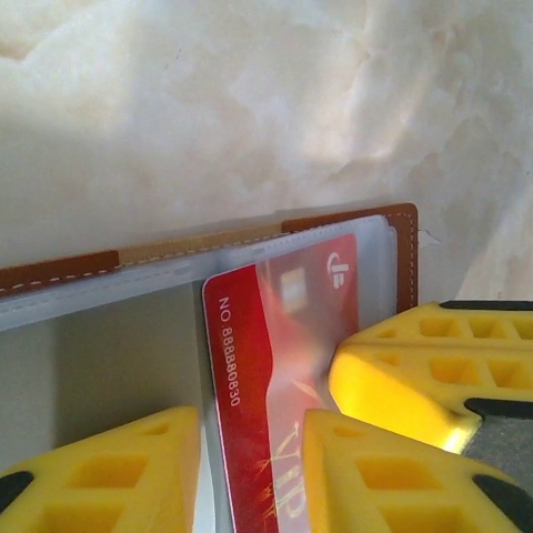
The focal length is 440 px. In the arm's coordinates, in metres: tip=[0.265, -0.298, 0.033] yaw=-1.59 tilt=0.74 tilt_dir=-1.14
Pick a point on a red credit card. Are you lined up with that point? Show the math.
Red credit card: pixel (278, 368)
Going straight down, the gripper lands at: (226, 413)
Gap right in the image ≈ 0.016 m
Gap up in the image ≈ 0.007 m
Image right, in the arm's axes = (cos(yaw), sin(yaw)) = (cos(-1.59), sin(-1.59)) = (-0.019, -1.000)
Image up, in the arm's axes = (-sin(yaw), cos(yaw)) = (1.000, -0.019)
Move = gap right · image right + gap up · image up = 0.016 · (-0.019, -1.000) + 0.007 · (1.000, -0.019) = (0.007, -0.016) m
Goal = tip + move = (0.265, -0.298) + (0.007, -0.016) = (0.272, -0.314) m
Length of the move = √(0.007² + (-0.016)²) = 0.017 m
Lined up (within 0.02 m)? 0.017 < 0.02, so yes
